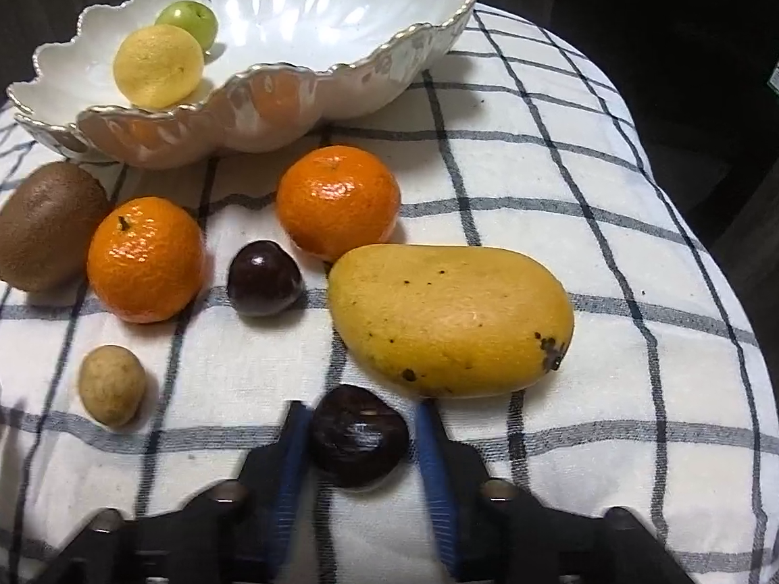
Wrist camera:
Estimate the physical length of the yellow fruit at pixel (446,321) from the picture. approximately 72 millimetres
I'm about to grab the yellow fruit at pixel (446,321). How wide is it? approximately 44 millimetres
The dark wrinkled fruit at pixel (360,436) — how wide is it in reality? approximately 27 millimetres
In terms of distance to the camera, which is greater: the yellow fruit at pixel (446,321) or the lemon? the lemon
